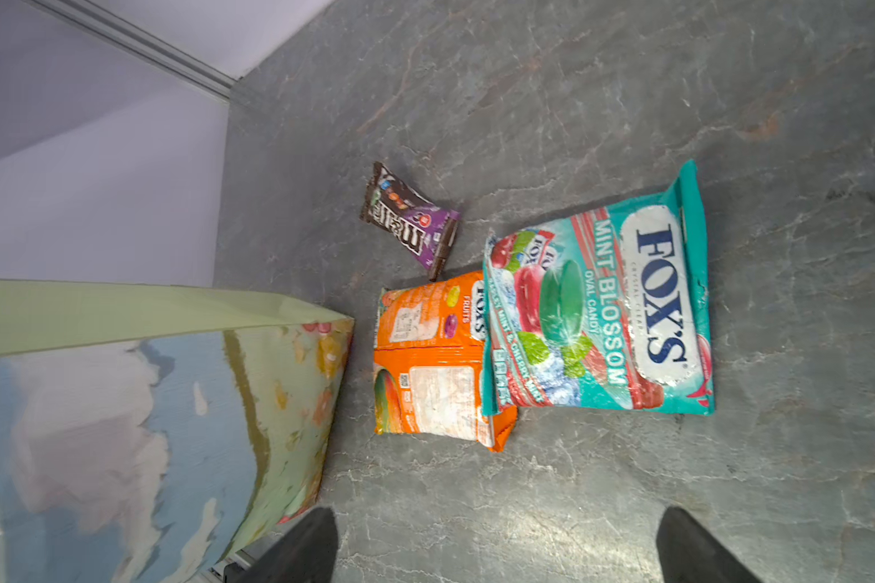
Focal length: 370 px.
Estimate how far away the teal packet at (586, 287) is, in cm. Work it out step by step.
True size ≈ 13.9 cm
Opposite edges: (486, 288), (707, 287)
Apparent size = √((707 − 486)² + (288 − 287)²) = 221 px
Depth = focal length × true size / apparent size = 370 × 13.9 / 221 = 23.3 cm
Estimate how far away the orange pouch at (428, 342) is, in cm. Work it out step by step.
True size ≈ 11.8 cm
Opposite edges: (417, 287), (449, 435)
Apparent size = √((449 − 417)² + (435 − 287)²) = 151 px
Depth = focal length × true size / apparent size = 370 × 11.8 / 151 = 28.9 cm
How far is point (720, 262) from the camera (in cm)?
22.1
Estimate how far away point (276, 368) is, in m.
0.315
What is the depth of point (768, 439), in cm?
20.2
